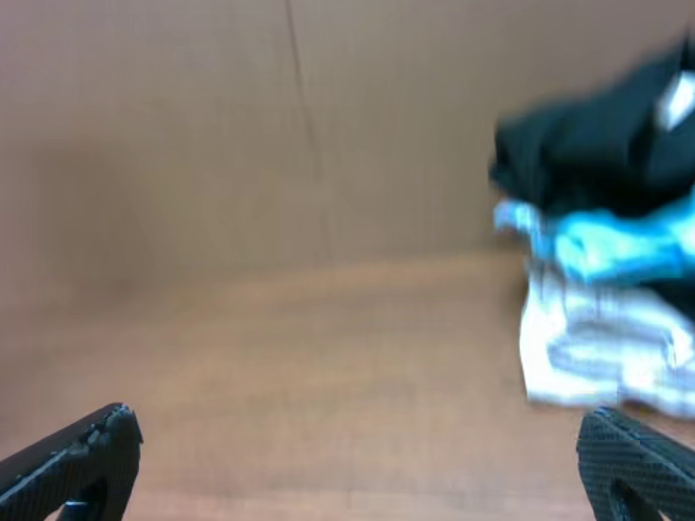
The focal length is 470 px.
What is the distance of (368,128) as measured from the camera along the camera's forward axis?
0.567 meters

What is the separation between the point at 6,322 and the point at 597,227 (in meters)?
0.739

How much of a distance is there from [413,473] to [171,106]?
0.501 meters

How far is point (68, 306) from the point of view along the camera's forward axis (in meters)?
0.677

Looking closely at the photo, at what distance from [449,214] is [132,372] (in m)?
0.415

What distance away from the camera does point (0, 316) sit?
2.241 feet

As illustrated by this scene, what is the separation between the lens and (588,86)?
0.519 meters

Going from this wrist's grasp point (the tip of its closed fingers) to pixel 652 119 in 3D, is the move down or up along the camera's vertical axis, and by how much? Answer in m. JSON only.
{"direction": "up", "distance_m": 0.126}

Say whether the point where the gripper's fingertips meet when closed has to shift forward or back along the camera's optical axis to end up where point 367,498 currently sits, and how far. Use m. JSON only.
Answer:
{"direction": "forward", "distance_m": 0.212}

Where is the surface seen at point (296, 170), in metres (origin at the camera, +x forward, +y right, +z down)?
(0.603, -0.065, -0.116)

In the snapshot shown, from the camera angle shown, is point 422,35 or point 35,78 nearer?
point 422,35

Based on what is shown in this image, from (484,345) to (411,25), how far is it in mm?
349

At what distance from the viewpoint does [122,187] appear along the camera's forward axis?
0.644 metres

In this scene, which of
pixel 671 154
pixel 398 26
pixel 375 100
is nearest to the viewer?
pixel 671 154

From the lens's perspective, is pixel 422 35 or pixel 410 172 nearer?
pixel 422 35

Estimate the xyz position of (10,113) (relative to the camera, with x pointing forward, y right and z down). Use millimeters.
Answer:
(611, -435, -190)

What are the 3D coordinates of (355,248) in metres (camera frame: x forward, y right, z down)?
(0.647, 0.012, -0.017)

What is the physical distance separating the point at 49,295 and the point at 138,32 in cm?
42.3

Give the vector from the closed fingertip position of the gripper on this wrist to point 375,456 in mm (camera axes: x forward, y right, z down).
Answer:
(243, 19, 107)

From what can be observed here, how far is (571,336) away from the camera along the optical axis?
344 millimetres

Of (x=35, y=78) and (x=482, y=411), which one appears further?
(x=35, y=78)

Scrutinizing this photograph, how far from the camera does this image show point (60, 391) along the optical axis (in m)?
0.481

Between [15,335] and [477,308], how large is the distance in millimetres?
584

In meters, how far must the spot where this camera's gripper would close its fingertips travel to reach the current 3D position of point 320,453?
0.277

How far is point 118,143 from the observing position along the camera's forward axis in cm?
61.4

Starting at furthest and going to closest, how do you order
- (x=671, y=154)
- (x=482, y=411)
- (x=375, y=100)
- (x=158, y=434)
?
1. (x=375, y=100)
2. (x=158, y=434)
3. (x=482, y=411)
4. (x=671, y=154)

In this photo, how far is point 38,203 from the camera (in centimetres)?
67.2
